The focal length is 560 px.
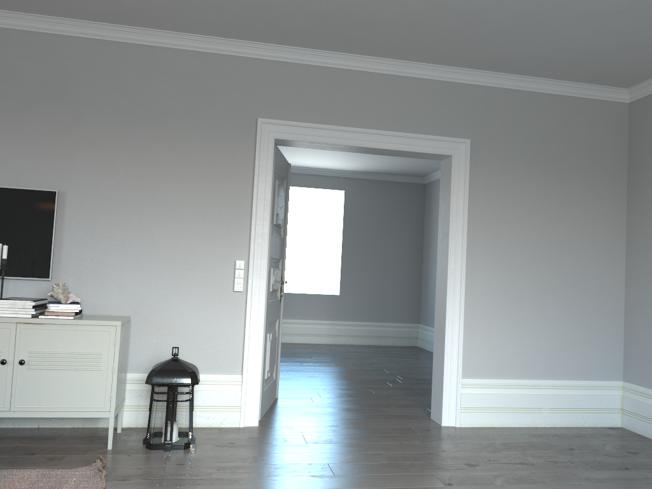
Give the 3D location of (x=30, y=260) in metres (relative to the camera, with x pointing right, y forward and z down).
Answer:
(-1.96, 3.75, 0.13)

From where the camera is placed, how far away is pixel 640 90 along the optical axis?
454 cm

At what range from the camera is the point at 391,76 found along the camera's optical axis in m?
4.33

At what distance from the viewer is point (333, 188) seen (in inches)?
354

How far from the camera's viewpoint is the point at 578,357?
4.52m

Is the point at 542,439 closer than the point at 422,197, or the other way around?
the point at 542,439

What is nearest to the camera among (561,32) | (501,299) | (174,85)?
(561,32)

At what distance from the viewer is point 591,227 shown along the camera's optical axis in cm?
459

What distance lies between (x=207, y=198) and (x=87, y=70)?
3.93ft

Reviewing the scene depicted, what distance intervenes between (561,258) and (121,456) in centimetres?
350

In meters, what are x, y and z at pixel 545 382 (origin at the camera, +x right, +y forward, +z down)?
(1.73, 4.44, 1.11)

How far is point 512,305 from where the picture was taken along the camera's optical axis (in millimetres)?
4431

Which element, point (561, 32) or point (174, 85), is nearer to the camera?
point (561, 32)

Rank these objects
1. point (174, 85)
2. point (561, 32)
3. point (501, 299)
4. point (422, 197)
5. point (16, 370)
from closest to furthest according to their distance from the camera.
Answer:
point (16, 370), point (561, 32), point (174, 85), point (501, 299), point (422, 197)

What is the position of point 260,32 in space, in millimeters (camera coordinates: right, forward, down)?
(-454, 3886, -1436)

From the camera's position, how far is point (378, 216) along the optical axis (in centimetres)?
912

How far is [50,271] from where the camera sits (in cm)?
377

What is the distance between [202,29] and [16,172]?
159 cm

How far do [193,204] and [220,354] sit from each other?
3.55 ft

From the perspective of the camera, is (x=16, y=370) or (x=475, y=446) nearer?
(x=16, y=370)

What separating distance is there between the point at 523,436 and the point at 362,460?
140 centimetres

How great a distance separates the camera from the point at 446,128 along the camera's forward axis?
4.39 m

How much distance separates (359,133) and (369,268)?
16.4 feet
